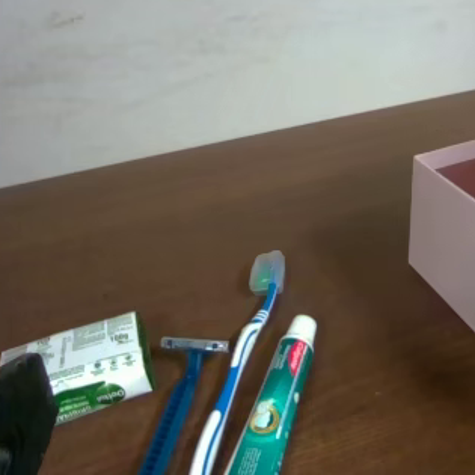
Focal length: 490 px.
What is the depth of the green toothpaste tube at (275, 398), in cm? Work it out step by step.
Real size ≈ 2.1 cm
Edge pixels: (260, 392), (296, 407)
Size in the image = √((296 - 260)² + (407 - 392)²) = 39 px
Depth = focal length · real size / size in the image = 490 · 2.1 / 39 = 26.4 cm
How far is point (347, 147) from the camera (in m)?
0.582
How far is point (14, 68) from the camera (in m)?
0.519
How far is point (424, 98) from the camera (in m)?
0.687
